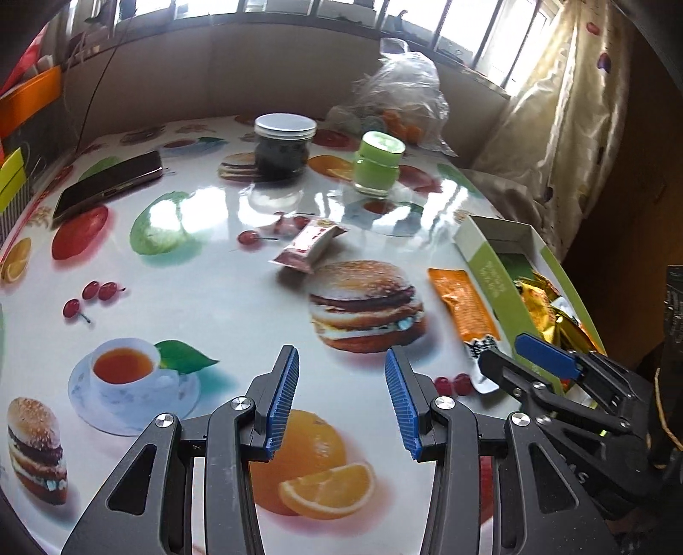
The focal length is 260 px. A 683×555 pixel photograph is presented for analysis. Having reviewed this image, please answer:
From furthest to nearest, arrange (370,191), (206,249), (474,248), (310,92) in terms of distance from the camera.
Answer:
1. (310,92)
2. (370,191)
3. (474,248)
4. (206,249)

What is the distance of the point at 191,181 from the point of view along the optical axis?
0.241m

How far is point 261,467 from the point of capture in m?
0.114

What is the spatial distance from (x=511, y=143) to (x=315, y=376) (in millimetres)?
778

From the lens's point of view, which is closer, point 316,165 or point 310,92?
point 316,165

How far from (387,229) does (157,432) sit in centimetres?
25.1

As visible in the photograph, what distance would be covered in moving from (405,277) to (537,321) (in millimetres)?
131

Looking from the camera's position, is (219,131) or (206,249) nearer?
(206,249)

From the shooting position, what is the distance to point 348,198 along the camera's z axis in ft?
0.911

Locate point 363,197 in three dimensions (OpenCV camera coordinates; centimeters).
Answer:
(2.8, -10.2, 28.6)

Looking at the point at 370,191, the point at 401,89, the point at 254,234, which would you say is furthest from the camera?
the point at 401,89

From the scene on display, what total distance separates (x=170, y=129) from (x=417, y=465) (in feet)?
1.784

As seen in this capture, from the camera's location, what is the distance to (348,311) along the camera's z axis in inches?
7.45

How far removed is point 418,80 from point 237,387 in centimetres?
48.0

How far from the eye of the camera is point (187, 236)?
0.196m

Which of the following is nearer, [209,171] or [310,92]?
[209,171]

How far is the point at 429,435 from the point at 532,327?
177mm

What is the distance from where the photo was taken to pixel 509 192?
53.2 cm

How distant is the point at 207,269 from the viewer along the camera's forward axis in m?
0.182

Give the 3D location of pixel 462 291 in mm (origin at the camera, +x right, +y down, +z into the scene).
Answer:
(112, 4, 222)

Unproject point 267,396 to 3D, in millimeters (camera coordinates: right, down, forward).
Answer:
(-24, 37, 81)

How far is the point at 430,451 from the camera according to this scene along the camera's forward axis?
0.208ft

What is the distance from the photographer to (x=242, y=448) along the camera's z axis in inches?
2.42
